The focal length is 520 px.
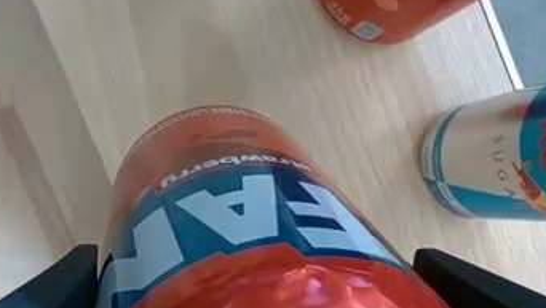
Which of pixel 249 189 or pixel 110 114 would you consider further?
pixel 110 114

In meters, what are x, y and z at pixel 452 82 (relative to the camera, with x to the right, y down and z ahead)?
(0.085, -0.034, 0.259)

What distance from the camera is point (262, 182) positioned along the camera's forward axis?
0.093 meters

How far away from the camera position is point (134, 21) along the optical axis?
22.0cm

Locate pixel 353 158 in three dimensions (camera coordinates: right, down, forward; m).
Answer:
(0.036, 0.002, 0.241)

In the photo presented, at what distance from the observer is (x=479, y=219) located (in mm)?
256

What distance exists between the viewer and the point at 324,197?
93 mm

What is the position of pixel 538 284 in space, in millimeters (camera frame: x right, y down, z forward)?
(130, 65, 263)

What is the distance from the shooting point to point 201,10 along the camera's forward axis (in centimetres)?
22.8

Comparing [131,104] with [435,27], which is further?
[435,27]

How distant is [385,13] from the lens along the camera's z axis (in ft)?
0.694

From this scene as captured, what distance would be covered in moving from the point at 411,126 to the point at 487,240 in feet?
0.220

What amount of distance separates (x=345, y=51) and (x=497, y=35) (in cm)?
8.5

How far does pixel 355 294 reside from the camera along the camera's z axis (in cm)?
6.5

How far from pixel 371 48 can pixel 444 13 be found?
0.146 ft

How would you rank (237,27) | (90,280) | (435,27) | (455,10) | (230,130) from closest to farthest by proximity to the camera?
1. (90,280)
2. (230,130)
3. (455,10)
4. (237,27)
5. (435,27)

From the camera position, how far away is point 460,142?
22.0cm

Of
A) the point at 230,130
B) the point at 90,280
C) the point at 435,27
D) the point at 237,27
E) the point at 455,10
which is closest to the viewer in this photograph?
the point at 90,280

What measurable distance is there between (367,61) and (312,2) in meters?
0.037

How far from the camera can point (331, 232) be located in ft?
0.255

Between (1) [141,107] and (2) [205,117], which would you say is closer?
(2) [205,117]

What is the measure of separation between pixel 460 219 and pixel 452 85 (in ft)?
0.211

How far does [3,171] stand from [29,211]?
0.023 meters
